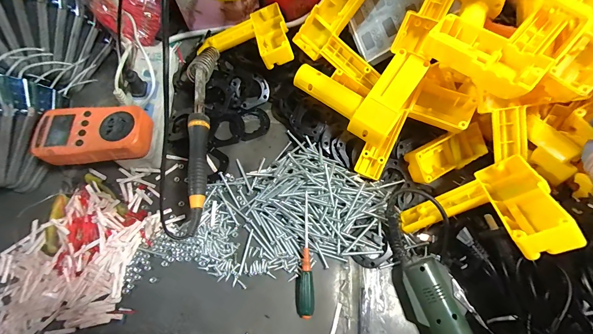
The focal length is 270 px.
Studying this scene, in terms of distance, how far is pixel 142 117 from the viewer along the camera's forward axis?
34.5 cm

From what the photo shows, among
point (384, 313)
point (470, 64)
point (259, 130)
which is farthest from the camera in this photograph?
point (259, 130)

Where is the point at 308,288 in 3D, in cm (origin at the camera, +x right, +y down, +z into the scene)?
(1.4, 14.1, 31.7)

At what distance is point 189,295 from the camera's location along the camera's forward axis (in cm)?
32.3

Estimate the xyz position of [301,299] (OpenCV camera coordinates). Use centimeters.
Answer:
(0.6, 15.4, 31.7)

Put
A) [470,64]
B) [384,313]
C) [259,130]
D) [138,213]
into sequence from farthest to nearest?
1. [259,130]
2. [138,213]
3. [384,313]
4. [470,64]

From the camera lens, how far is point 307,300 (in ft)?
1.027

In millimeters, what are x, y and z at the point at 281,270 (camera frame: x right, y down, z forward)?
(-19, 127, 337)

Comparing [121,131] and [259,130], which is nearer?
[121,131]

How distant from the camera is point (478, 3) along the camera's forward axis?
334mm

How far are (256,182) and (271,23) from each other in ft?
0.894

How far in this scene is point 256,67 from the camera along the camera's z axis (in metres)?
0.436

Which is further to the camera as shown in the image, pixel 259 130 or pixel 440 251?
pixel 259 130

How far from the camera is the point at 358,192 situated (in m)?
0.357

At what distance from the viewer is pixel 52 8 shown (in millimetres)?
378

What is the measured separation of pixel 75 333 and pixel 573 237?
1.610 ft

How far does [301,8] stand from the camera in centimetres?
45.2

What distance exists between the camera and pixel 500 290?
0.302m

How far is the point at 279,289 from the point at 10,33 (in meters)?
0.465

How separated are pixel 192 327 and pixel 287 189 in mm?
193

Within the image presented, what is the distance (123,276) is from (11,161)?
0.645ft

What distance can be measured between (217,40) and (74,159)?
0.268 meters
